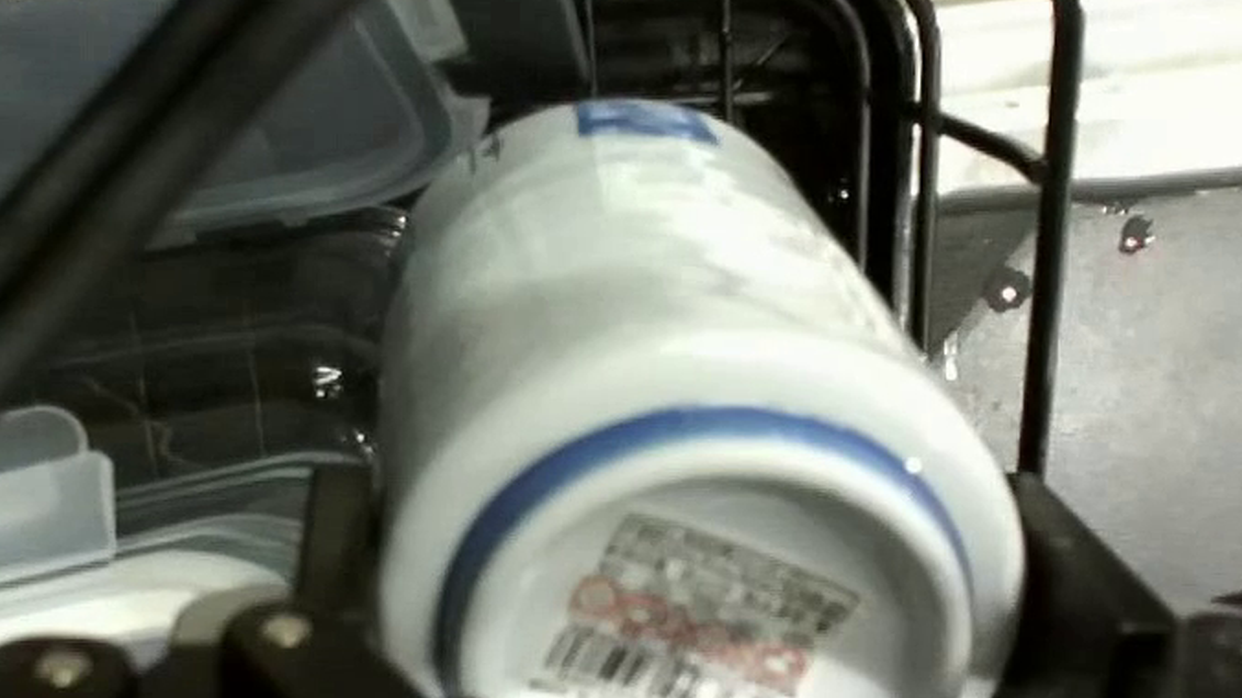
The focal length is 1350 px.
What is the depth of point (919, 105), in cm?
26.3
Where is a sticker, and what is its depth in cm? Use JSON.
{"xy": [697, 625], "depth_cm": 14.2}
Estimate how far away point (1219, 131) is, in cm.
30.6
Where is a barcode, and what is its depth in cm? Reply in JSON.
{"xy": [640, 680], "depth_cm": 14.5}
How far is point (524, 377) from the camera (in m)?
0.136
